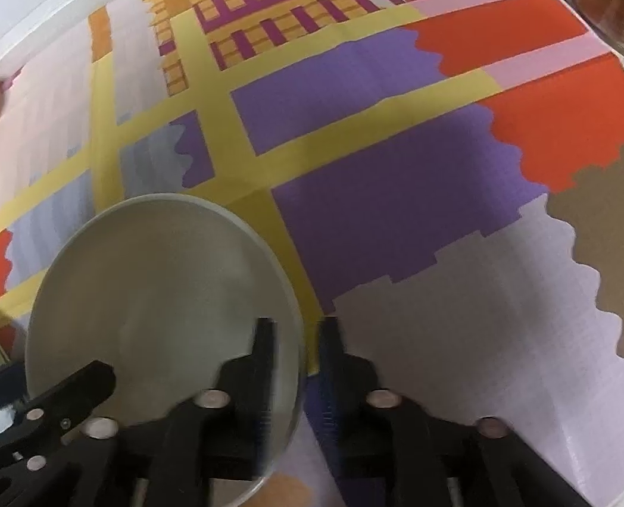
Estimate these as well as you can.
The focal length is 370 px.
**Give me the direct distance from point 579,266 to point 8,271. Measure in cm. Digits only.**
36.2

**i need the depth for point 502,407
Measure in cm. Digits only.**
13.5

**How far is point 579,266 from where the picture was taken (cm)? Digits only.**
14.6

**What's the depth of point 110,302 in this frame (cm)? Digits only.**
15.2

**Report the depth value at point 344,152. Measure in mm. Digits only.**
186

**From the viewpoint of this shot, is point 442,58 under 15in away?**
Yes

